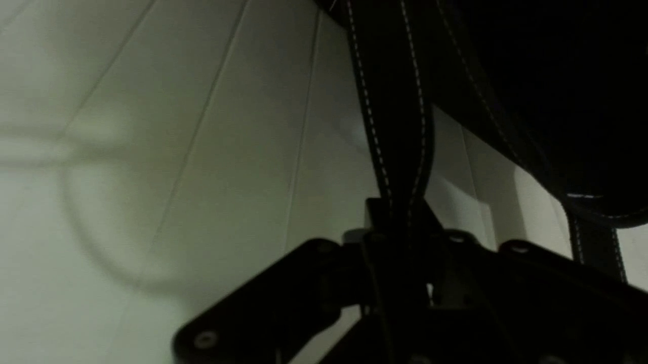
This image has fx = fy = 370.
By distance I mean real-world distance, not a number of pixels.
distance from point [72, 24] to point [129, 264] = 24 cm
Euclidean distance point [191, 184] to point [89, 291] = 9 cm
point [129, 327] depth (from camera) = 21 cm
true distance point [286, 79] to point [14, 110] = 22 cm
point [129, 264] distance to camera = 23 cm
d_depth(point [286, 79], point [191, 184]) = 9 cm
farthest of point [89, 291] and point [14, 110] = point [14, 110]
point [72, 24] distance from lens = 33 cm
